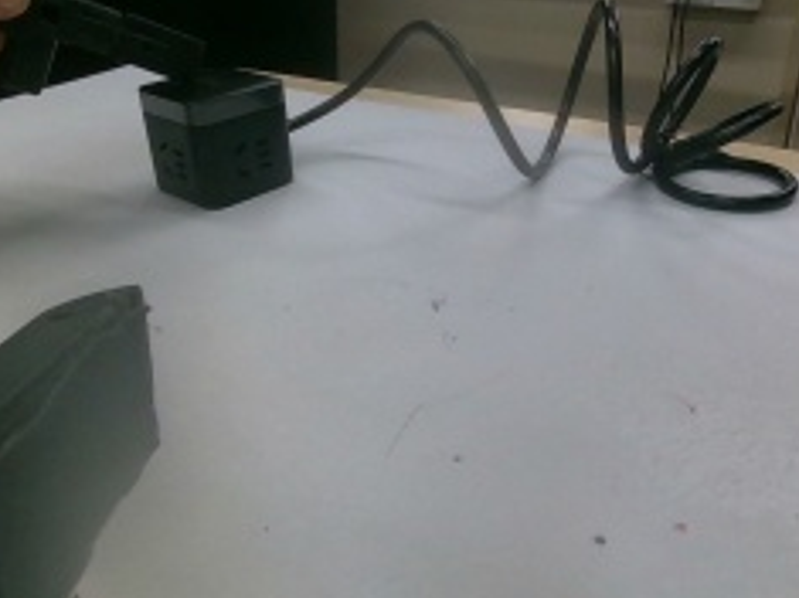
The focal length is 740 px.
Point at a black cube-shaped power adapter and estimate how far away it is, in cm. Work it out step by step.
Pixel: (215, 113)
Edge pixels: (150, 152), (287, 124)
Span in the image = √((287 − 150)² + (152 − 124)²) = 140 px
Real span ≈ 7.4 cm
Depth = focal length × real span ÷ span in the image = 740 × 7.4 ÷ 140 = 39.1 cm
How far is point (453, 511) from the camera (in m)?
0.198
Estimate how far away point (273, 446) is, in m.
0.223
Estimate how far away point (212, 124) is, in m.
0.361
